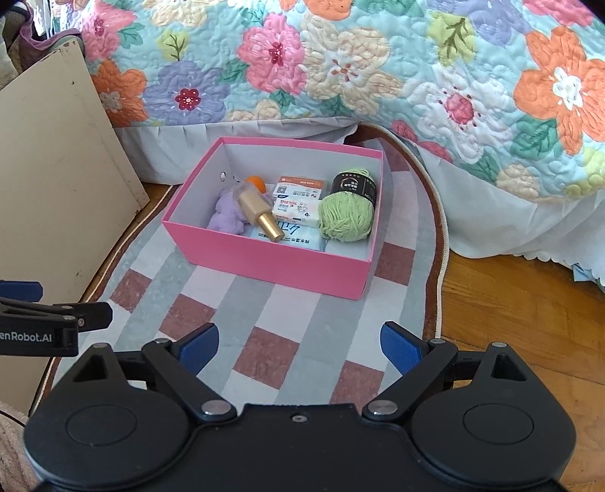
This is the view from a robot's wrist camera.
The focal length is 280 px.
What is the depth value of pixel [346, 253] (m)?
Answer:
0.427 m
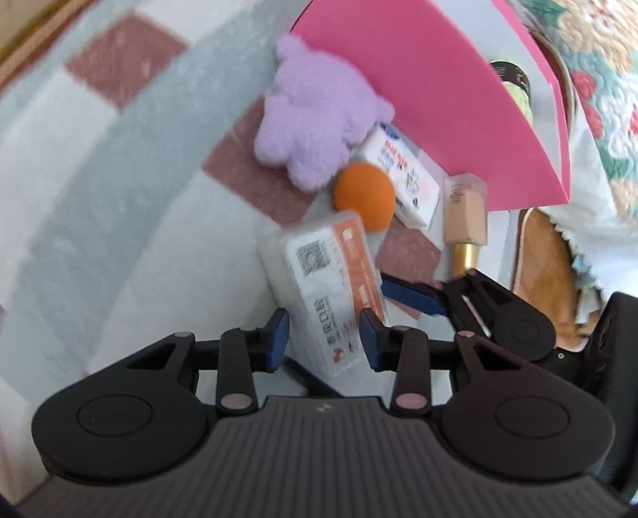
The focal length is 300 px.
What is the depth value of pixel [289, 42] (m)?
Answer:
0.171 m
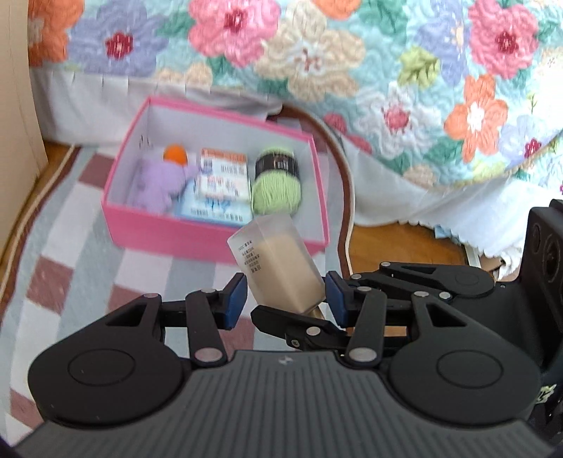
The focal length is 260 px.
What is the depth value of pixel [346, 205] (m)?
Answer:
0.493 m
